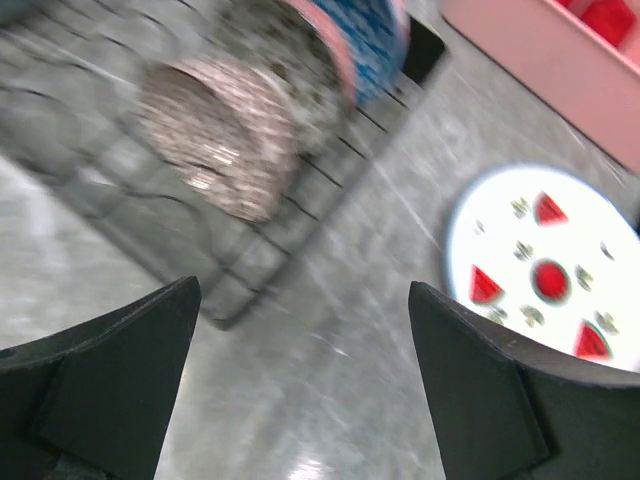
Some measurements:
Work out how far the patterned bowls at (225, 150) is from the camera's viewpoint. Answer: Maybe 0.297 m.
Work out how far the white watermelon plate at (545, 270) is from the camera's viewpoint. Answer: Maybe 0.338 m.
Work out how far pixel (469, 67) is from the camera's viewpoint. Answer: Maybe 0.410 m.
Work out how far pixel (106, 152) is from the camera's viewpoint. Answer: Maybe 0.305 m.
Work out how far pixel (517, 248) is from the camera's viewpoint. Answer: Maybe 0.332 m.
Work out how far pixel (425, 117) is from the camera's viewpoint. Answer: Maybe 0.378 m.
